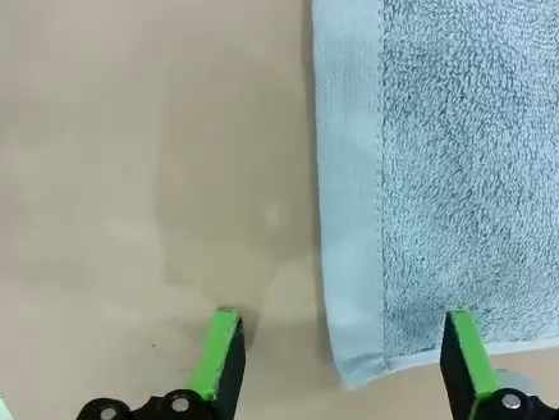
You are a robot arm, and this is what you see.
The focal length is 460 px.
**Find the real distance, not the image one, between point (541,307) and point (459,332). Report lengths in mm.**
Roughly 57mm.

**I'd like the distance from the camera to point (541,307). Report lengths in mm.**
Point (541,307) sits about 151mm away.

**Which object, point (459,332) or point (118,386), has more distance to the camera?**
Point (118,386) is the farther one.

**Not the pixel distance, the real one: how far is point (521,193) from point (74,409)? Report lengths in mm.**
Looks like 191mm.

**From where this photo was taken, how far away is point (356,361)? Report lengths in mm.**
Point (356,361) sits about 159mm away.

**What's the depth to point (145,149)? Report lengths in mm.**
I'd estimate 128mm.

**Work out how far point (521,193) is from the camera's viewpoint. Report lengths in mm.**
I'd say 133mm.

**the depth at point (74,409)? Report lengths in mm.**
I'd say 171mm.

